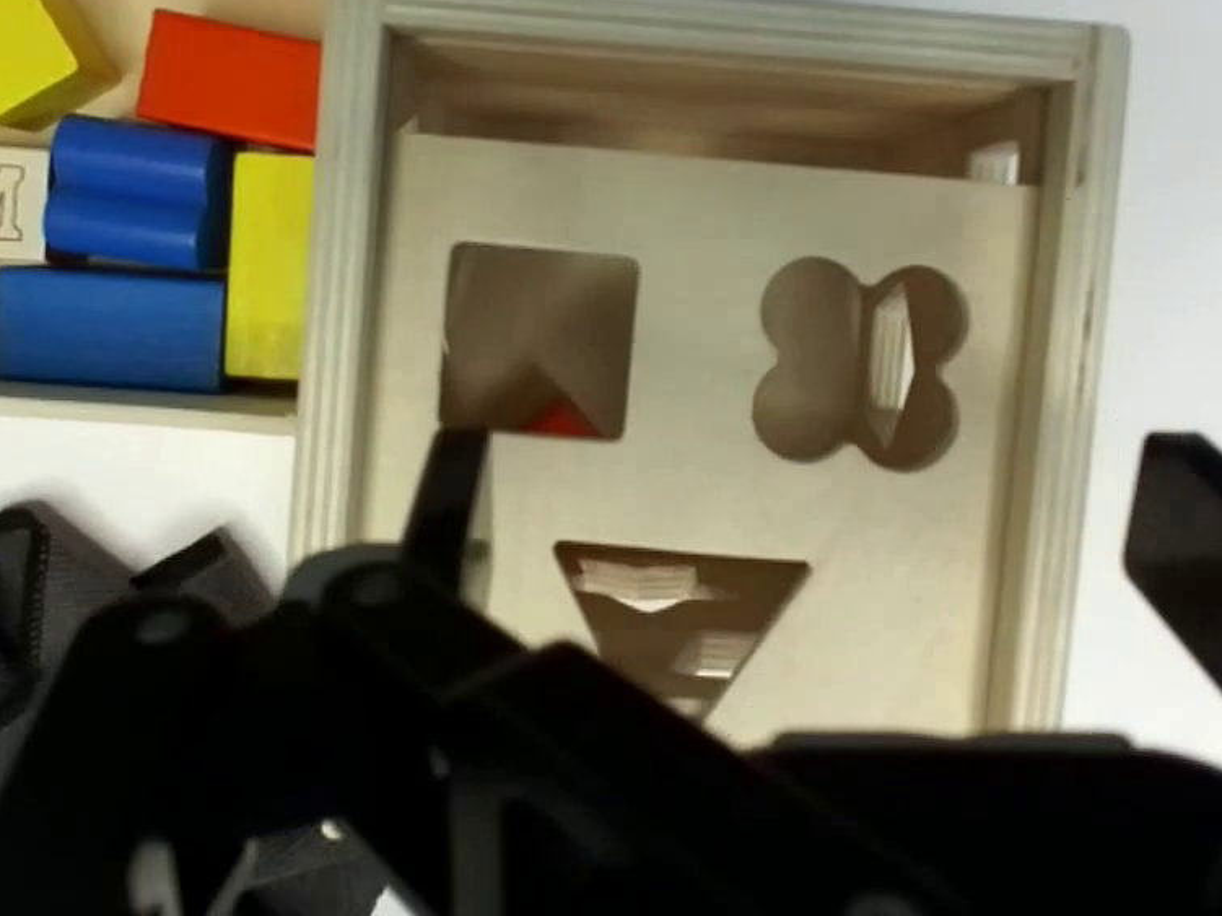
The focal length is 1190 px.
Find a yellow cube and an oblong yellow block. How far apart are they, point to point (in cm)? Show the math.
Yellow cube: at (0, 47), depth ≈ 30.9 cm
Oblong yellow block: at (272, 264), depth ≈ 31.0 cm
Difference across the image ≈ 9.0 cm
Depth difference = 31.0 - 30.9 = 0.1 cm
Distance = sqrt(difference across the image^2 + depth difference^2) = sqrt(9.0^2 + 0.1^2) = 9.0 cm
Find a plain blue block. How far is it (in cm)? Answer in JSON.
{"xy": [109, 326], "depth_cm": 31.4}
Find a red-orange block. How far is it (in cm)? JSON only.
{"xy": [228, 82], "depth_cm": 31.0}
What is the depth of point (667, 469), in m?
0.194
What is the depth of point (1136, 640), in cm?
36.5
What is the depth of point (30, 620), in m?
0.327
